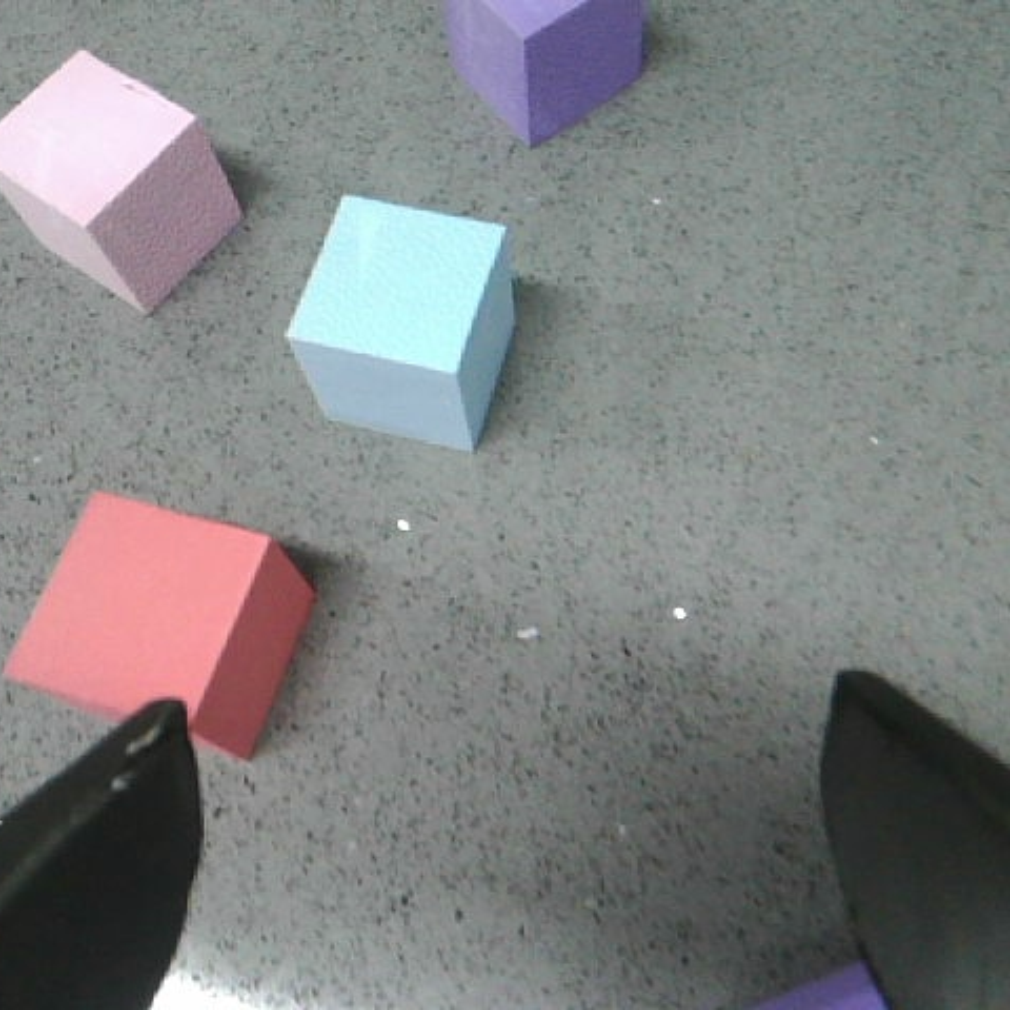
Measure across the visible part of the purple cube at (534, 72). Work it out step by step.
Actual size ≈ 7.7 cm
Edges: (459, 72), (638, 72)
Size in pixels = 638 − 459 = 179 px
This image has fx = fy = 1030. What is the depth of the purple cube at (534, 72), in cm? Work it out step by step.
Distance from the camera = focal length × actual size / size in pixels = 1030 × 7.7 / 179 = 44.3 cm
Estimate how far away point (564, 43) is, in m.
0.40
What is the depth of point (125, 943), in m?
0.10
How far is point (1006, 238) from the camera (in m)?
0.41
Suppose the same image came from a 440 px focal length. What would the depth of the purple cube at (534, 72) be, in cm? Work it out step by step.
Distance from the camera = focal length × actual size / size in pixels = 440 × 7.7 / 179 = 18.9 cm
